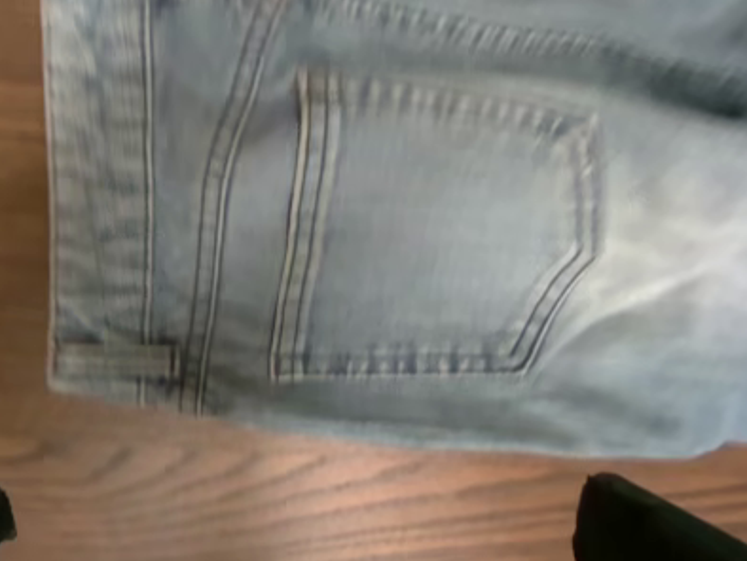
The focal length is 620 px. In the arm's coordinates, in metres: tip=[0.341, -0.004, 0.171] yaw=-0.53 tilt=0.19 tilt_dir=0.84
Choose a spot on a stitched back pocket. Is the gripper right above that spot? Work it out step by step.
Stitched back pocket: pixel (444, 232)
Where the gripper would land: (270, 247)
Error right in the picture ≈ 0.075 m
Error up in the picture ≈ 0.007 m
Picture right, in the arm's axes = (cos(yaw), sin(yaw)) = (cos(-0.53), sin(-0.53)) = (0.863, -0.506)
Picture up, in the arm's axes = (-sin(yaw), cos(yaw)) = (0.506, 0.863)
Move = error right * picture right + error up * picture up = 0.075 * (0.863, -0.506) + 0.007 * (0.506, 0.863) = (0.068, -0.032) m
Goal = tip + move = (0.341, -0.004) + (0.068, -0.032) = (0.409, -0.036) m
Distance to move = sqrt(0.068^2 + (-0.032)^2) = 0.075 m
Lined up (within 0.02 m)? 0.075 >= 0.02, so no
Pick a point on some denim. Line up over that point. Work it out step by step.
Denim: pixel (473, 173)
Where the gripper would land: (270, 247)
Error right in the picture ≈ 0.085 m
Error up in the picture ≈ 0.033 m
Picture right, in the arm's axes = (cos(yaw), sin(yaw)) = (cos(-0.53), sin(-0.53)) = (0.863, -0.506)
Picture up, in the arm's axes = (-sin(yaw), cos(yaw)) = (0.506, 0.863)
Move = error right * picture right + error up * picture up = 0.085 * (0.863, -0.506) + 0.033 * (0.506, 0.863) = (0.090, -0.015) m
Goal = tip + move = (0.341, -0.004) + (0.090, -0.015) = (0.431, -0.019) m
Distance to move = sqrt(0.090^2 + (-0.015)^2) = 0.091 m
Lined up already (within 0.02 m)? 0.091 >= 0.02, so no
